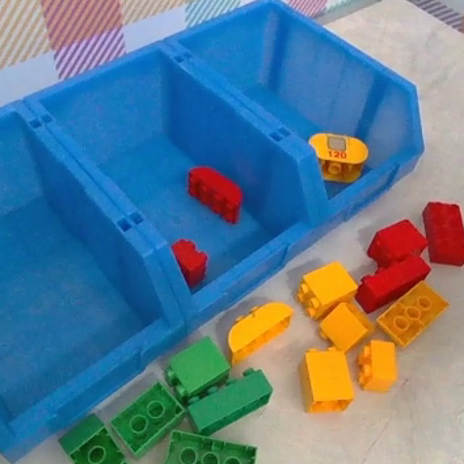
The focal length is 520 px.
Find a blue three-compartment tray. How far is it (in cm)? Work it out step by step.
Position in the image: (25, 227)
Edges: (95, 70), (215, 313)
Size in pixels = √((215 - 95)² + (313 - 70)²) = 271 px
True size ≈ 24.9 cm
Distance = focal length · true size / size in pixels = 520 · 24.9 / 271 = 47.8 cm
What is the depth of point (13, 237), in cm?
49.2
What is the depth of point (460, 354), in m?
0.446
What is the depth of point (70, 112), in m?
0.484
